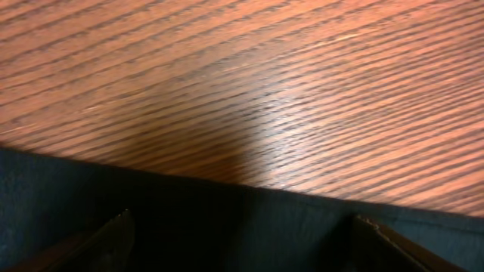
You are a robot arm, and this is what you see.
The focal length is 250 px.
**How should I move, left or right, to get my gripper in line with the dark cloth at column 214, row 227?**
left

